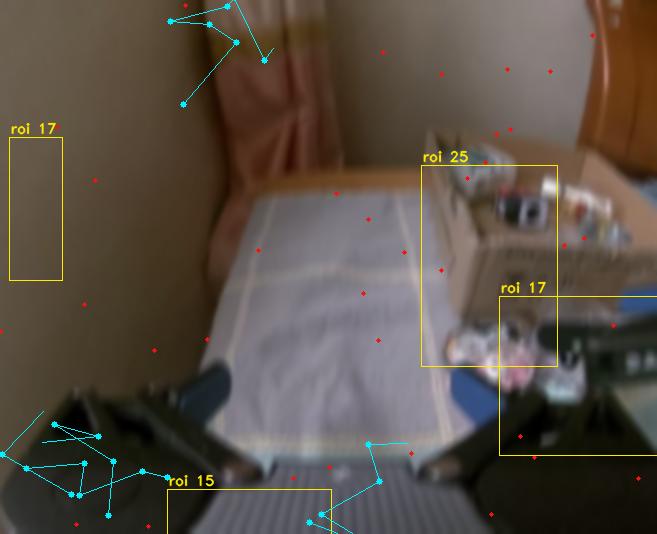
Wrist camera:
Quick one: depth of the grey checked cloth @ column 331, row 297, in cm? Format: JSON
{"estimate_cm": 27.8}
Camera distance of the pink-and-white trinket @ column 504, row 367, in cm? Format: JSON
{"estimate_cm": 18.8}
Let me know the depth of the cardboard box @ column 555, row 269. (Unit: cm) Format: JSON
{"estimate_cm": 21.3}
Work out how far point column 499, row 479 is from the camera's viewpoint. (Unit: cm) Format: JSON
{"estimate_cm": 4.9}
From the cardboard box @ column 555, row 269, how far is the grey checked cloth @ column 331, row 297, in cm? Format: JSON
{"estimate_cm": 17.6}
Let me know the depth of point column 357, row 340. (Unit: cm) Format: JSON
{"estimate_cm": 24.7}
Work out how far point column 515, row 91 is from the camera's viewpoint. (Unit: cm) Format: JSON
{"estimate_cm": 77.7}
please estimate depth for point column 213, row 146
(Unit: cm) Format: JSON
{"estimate_cm": 65.1}
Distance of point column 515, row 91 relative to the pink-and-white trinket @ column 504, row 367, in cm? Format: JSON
{"estimate_cm": 90.6}
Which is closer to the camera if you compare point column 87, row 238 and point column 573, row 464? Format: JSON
{"estimate": "point column 573, row 464"}
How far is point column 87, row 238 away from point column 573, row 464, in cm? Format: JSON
{"estimate_cm": 45.2}
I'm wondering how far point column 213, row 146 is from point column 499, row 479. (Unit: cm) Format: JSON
{"estimate_cm": 71.6}
